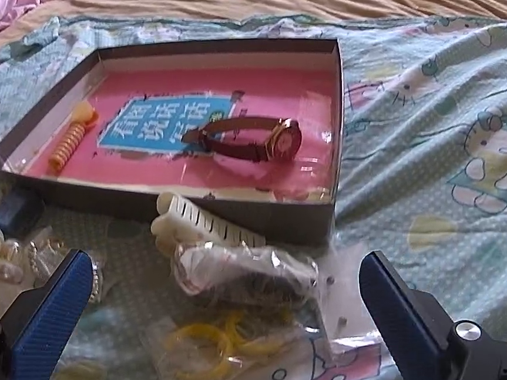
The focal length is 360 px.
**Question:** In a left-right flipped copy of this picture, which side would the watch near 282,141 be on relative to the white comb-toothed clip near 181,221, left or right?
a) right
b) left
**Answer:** b)

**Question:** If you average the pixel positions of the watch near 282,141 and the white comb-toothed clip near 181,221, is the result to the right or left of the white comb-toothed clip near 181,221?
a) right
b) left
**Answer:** a)

